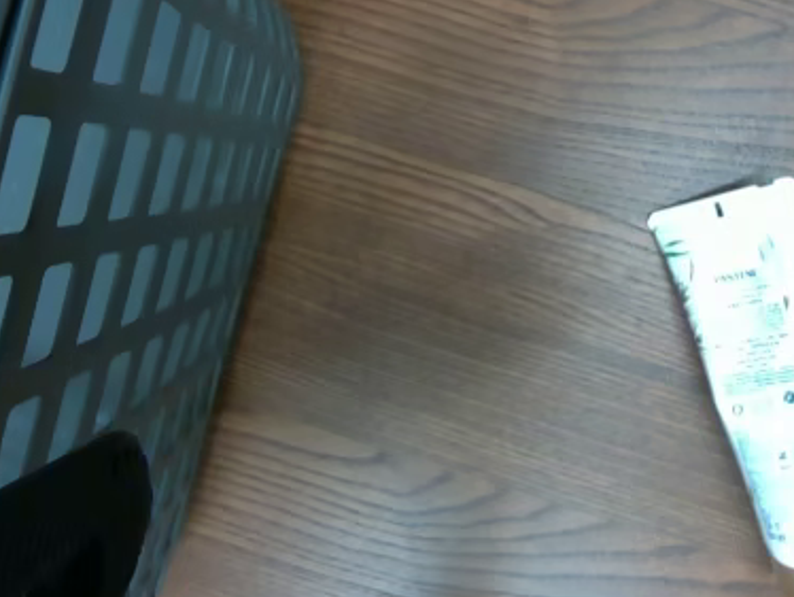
The lateral offset of the grey plastic grid-walled basket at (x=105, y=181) from the gripper fingertips is 10.2 cm left.
Measured in the wrist cam image, the grey plastic grid-walled basket's vertical distance from the end effector's aim line is 0.4 cm up.
In the gripper's forward direction, the gap from the tips to the grey plastic grid-walled basket measures 9.6 cm.
